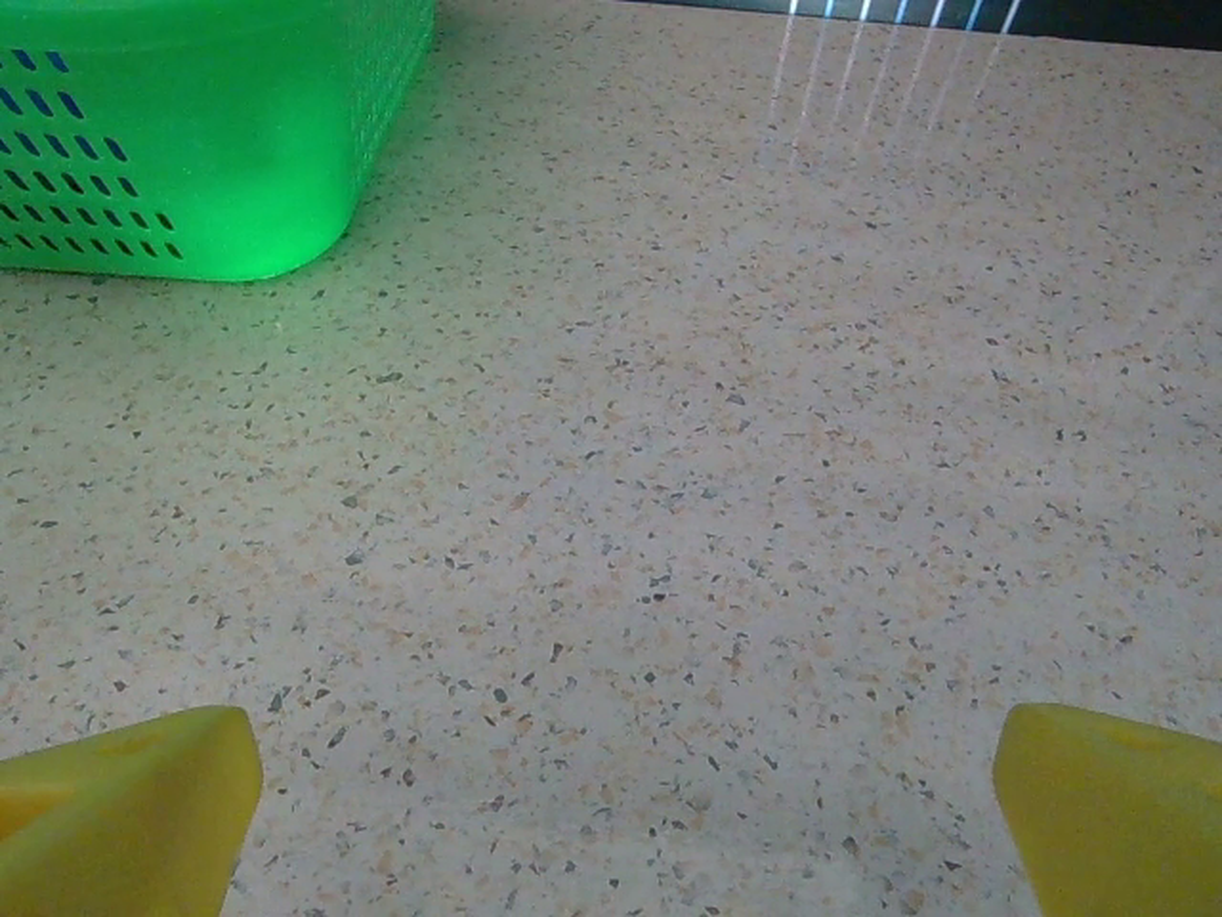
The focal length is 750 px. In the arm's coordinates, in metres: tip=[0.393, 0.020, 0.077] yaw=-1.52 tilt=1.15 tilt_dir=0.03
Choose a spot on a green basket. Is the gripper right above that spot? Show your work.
Green basket: at (182, 134)
Where the gripper would land: (604, 861)
Gap right in the image ≈ -0.110 m
Gap up in the image ≈ 0.151 m
Image right, in the arm's axes = (cos(yaw), sin(yaw)) = (cos(-1.52), sin(-1.52)) = (0.051, -0.999)
Image up, in the arm's axes = (-sin(yaw), cos(yaw)) = (0.999, 0.051)
Move = gap right · image right + gap up · image up = -0.110 · (0.051, -0.999) + 0.151 · (0.999, 0.051) = (0.145, 0.118) m
Target = tip + move = (0.393, 0.020) + (0.145, 0.118) = (0.538, 0.138) m
Distance to move = √(0.145² + 0.118²) = 0.187 m
Lined up (within 0.02 m)? 0.187 ≥ 0.02, so no
